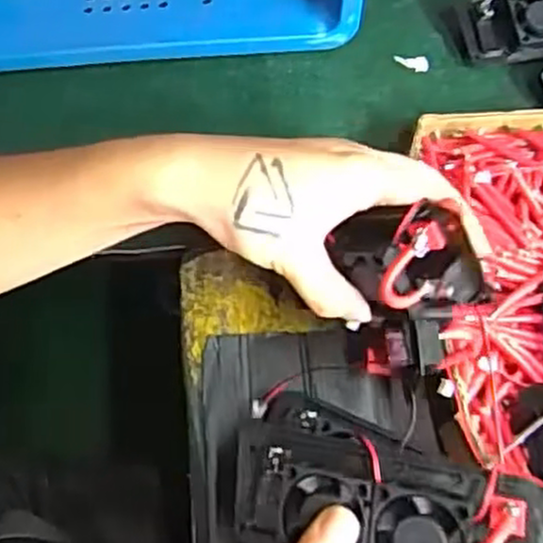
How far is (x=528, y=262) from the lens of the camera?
44.4 cm

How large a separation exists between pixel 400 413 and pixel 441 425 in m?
0.024

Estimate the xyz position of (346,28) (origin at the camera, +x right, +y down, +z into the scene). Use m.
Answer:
(0.055, -0.180, 0.524)

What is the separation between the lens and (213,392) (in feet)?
1.465

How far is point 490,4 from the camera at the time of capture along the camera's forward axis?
526 millimetres

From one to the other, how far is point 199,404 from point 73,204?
0.152 meters

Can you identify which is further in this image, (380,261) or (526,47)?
(526,47)

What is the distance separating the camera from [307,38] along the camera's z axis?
53.1cm

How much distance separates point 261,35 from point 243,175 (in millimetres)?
230

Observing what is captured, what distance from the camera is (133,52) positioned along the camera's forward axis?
52.5 centimetres

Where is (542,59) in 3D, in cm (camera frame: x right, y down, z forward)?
(19.5, -15.6, 53.3)

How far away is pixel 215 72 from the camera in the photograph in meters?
0.545

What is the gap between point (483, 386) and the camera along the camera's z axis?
431mm

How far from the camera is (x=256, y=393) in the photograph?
44.2 cm

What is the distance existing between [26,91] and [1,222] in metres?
0.216

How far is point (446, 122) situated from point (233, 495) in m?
0.271

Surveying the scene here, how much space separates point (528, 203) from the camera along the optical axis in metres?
0.466

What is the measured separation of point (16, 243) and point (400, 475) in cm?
21.7

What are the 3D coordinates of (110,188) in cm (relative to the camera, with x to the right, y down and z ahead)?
(-8.0, -4.2, 35.3)
